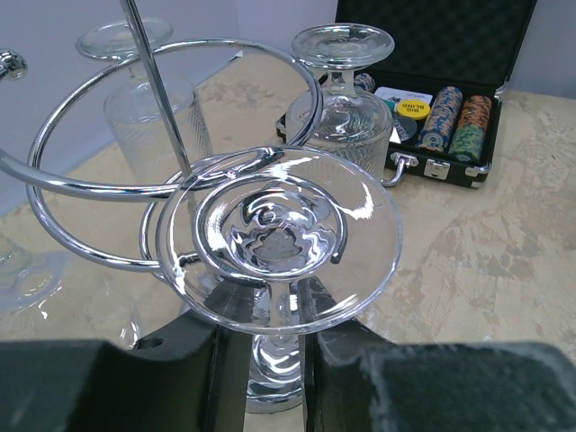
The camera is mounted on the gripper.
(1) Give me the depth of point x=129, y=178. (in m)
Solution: 0.513 m.
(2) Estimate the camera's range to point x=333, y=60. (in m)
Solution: 0.180 m.
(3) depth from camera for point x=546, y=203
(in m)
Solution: 0.426 m.
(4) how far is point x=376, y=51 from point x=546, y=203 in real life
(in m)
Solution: 0.366 m.
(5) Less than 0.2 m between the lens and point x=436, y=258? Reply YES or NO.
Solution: NO.
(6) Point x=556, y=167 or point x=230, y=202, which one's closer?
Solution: Point x=230, y=202.
